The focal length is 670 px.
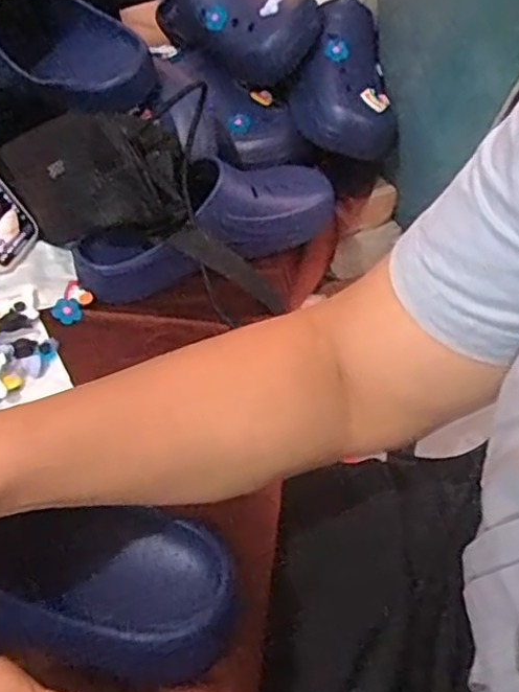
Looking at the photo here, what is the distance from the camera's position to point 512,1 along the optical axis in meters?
0.603

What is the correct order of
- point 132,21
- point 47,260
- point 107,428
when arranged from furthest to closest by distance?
point 132,21 > point 47,260 > point 107,428

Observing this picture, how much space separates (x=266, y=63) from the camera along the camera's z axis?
75.0 centimetres

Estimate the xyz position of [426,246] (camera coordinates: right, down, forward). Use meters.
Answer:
(0.075, -0.045, 0.312)

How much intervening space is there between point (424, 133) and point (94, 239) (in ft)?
1.216

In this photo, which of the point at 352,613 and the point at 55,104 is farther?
the point at 55,104

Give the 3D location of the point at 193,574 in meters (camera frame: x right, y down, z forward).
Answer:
(-0.037, 0.126, 0.365)

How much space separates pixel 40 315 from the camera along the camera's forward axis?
0.576m

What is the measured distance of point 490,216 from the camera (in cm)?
28.1

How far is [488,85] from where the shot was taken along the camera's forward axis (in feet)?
2.131

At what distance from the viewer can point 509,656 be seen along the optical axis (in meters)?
0.253

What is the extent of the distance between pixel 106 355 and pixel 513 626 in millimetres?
384

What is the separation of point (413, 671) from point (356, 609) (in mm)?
52

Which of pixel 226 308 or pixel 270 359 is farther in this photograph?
pixel 226 308

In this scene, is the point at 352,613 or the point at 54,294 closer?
the point at 352,613

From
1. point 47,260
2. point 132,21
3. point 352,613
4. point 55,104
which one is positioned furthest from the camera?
point 132,21

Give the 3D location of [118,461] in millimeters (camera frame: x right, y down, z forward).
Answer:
(-66, 54, 309)

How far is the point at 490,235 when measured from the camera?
0.926 feet

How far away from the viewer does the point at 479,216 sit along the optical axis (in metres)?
0.287

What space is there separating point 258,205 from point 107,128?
0.152 meters

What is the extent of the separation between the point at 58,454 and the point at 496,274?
202 millimetres

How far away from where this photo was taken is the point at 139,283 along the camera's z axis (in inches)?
23.43

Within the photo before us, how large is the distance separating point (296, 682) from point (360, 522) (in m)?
0.116
